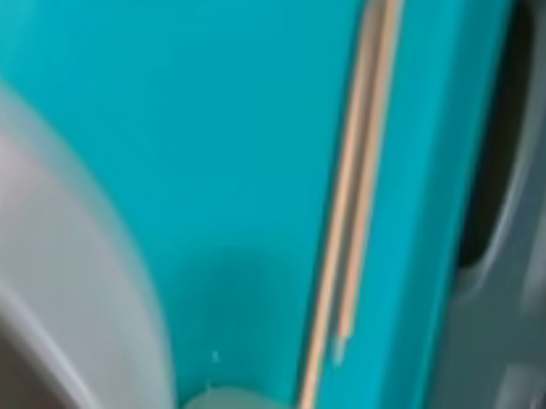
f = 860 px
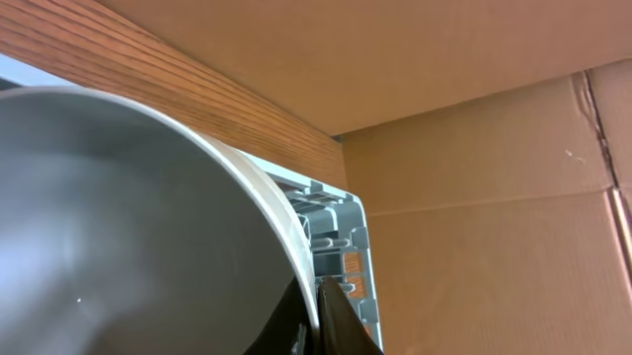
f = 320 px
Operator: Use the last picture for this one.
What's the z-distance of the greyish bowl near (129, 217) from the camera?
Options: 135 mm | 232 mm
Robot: 135 mm
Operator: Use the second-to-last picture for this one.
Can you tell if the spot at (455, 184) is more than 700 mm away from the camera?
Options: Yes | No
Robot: No
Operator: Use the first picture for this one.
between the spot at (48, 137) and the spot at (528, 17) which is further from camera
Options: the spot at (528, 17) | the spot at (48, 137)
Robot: the spot at (528, 17)
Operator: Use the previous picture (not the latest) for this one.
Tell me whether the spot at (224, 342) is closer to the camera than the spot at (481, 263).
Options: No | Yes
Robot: Yes
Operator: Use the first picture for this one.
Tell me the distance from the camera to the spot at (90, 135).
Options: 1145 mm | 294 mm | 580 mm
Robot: 294 mm
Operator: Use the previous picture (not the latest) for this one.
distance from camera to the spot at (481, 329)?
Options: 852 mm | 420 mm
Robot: 420 mm
